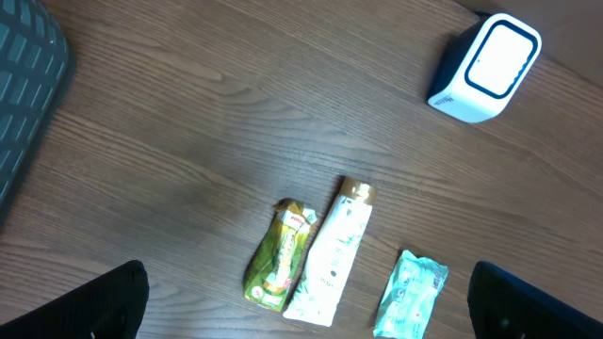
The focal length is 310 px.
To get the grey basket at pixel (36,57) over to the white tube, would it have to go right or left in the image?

Right

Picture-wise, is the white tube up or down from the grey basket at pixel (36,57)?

Down

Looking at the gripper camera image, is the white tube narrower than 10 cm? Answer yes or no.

Yes

